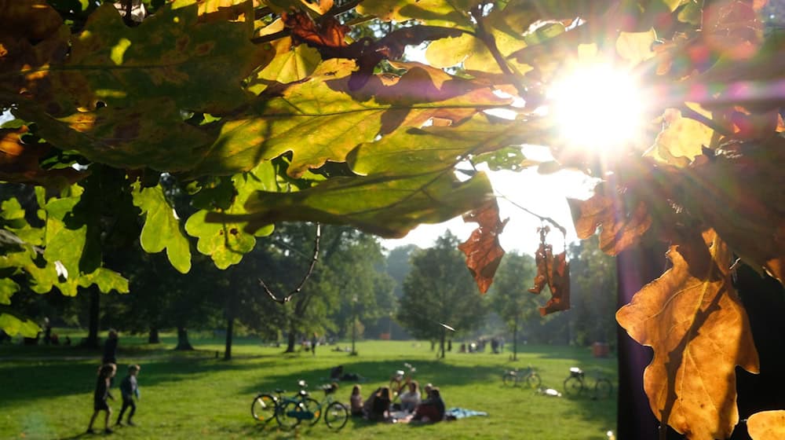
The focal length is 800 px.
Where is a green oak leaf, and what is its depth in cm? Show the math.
Position in the image: (340, 116)
Edges: (191, 173), (486, 86)
Size in the image = √((486 − 191)² + (173 − 86)²) = 308 px
Physical size ≈ 15.5 cm
Depth = focal length × physical size / size in the image = 800 × 15.5 / 308 = 40.3 cm
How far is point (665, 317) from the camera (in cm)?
41.3
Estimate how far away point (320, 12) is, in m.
0.424
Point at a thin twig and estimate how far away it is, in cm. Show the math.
Position in the image: (495, 50)
Edges: (472, 10), (523, 97)
Size in the image = √((523 − 472)² + (97 − 10)²) = 101 px
Physical size ≈ 5.0 cm
Depth = focal length × physical size / size in the image = 800 × 5.0 / 101 = 39.6 cm
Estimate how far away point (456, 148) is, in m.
0.349
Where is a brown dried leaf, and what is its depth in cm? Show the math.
Position in the image: (483, 243)
Edges: (481, 291), (488, 200)
Size in the image = √((488 − 481)² + (291 − 200)²) = 91 px
Physical size ≈ 5.1 cm
Depth = focal length × physical size / size in the image = 800 × 5.1 / 91 = 44.8 cm
